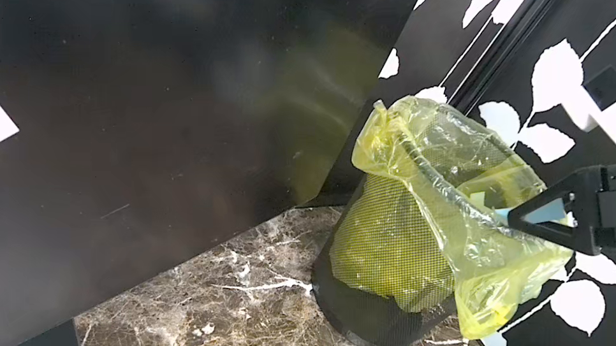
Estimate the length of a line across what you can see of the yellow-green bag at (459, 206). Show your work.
Physical span ≈ 25.8 cm
Opposite edges: (413, 311), (492, 132)
Span in pixels = √((492 − 413)² + (311 − 132)²) = 196 px
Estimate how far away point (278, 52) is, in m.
0.243
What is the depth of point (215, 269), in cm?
57.9
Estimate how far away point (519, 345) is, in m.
0.752
